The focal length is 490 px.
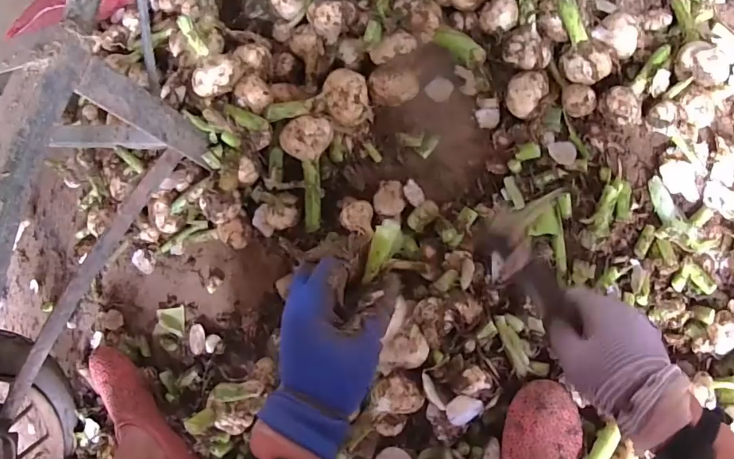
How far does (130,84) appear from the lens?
0.398m

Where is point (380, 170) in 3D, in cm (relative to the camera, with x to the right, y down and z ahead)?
(1.6, -6.9, 57.3)

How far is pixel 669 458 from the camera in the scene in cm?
27.8

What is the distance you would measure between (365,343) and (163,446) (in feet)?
1.161

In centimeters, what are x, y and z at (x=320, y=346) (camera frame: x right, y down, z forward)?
(-3.3, 7.9, 32.8)

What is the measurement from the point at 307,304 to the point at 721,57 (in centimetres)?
51.1

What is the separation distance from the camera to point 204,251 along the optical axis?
615 millimetres

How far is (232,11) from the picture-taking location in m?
0.623

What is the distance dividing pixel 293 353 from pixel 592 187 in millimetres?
374

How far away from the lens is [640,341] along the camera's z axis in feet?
1.091

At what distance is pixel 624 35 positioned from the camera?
47.1cm

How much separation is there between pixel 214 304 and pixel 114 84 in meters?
0.321

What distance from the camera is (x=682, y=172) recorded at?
0.481 m

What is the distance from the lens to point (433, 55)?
556 mm

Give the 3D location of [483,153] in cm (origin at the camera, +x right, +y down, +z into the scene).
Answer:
(13.0, -8.8, 54.2)

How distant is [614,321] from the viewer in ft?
1.123

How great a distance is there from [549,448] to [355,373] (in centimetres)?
26.5
